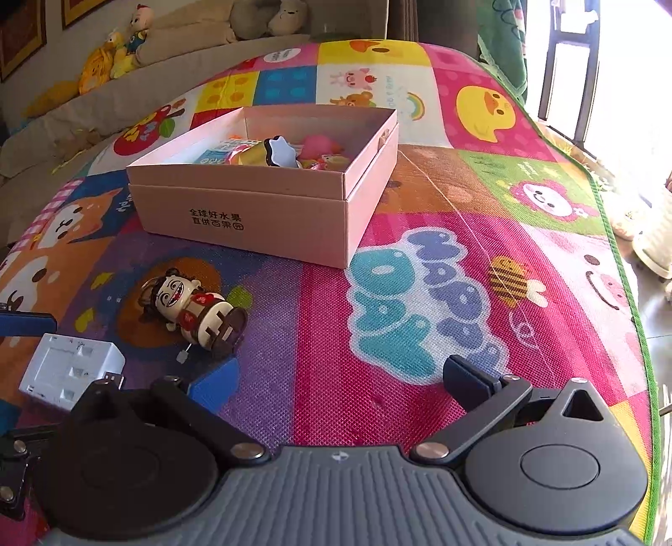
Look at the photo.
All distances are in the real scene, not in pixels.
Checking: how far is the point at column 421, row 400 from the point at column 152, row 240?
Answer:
24.8cm.
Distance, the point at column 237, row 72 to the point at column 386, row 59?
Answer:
26.3cm.
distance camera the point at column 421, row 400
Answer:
13.7cm.
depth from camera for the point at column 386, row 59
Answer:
43.6cm.
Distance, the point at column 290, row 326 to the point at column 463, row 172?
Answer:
28.5cm.
